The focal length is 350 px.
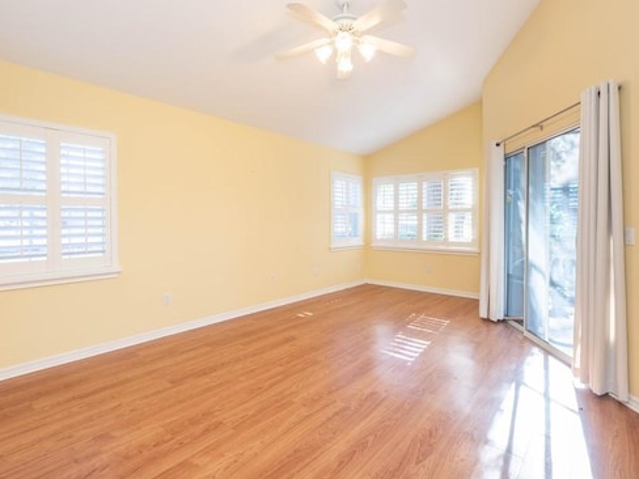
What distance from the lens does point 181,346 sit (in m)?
3.58

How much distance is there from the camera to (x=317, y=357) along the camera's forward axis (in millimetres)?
3277

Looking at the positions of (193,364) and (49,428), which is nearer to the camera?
(49,428)

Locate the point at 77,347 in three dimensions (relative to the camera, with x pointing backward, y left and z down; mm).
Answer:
(-3239, 2236, 995)

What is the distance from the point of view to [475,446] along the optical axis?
78.7 inches

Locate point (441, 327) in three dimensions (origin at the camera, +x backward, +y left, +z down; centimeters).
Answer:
(-415, -146, 105)

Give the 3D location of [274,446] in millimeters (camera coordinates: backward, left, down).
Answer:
(-2026, 260, 1189)

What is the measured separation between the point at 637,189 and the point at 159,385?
374cm

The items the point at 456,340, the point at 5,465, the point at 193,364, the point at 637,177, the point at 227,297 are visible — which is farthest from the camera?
the point at 227,297

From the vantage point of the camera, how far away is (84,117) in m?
3.18

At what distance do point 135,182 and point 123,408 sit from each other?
2.16m

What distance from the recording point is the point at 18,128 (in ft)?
9.26

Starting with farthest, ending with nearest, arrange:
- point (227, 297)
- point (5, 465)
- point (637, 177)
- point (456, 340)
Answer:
point (227, 297), point (456, 340), point (637, 177), point (5, 465)

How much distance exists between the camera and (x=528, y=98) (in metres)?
3.53

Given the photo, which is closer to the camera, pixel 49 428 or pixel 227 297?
pixel 49 428

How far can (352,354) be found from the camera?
3.37 metres

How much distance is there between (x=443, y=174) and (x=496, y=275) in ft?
7.17

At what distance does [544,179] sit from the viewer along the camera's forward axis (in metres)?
3.54

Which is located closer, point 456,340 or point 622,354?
point 622,354

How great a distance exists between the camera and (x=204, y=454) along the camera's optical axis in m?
1.97

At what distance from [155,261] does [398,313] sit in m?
3.13

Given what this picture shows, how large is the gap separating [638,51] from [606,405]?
94.3 inches

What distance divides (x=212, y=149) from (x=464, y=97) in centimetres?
371
